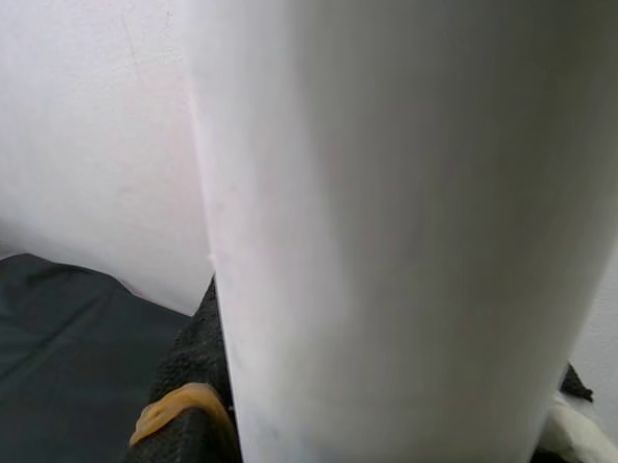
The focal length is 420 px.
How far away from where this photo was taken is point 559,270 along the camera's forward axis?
6.1 cm

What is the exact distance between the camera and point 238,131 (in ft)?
0.167

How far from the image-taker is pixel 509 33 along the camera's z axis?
4.1cm

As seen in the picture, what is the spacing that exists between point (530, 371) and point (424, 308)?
2.3 cm

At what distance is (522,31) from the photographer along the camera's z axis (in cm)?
4.1

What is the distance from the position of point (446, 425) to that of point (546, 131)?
1.65 inches

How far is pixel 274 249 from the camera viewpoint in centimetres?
5.4

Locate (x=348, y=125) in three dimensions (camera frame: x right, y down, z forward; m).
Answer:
(0.004, -0.011, 0.045)

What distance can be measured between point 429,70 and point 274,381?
47mm

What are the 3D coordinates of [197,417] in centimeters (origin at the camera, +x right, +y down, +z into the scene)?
(-1.7, 2.9, 6.6)

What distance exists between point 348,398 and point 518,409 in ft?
0.086

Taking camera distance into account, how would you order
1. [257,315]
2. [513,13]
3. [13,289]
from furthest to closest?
[13,289], [257,315], [513,13]

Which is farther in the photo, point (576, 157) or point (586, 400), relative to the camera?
point (586, 400)

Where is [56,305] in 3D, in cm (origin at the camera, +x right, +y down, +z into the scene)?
(-21.3, 6.2, 35.4)

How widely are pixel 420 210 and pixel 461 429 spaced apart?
3.5cm

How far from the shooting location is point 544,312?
62mm

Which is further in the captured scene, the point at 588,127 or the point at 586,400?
the point at 586,400

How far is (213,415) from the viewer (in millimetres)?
67

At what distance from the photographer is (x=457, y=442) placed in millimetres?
62

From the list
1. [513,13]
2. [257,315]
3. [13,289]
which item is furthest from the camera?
[13,289]

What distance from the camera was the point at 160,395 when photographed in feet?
0.222

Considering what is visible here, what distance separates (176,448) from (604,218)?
0.087 meters
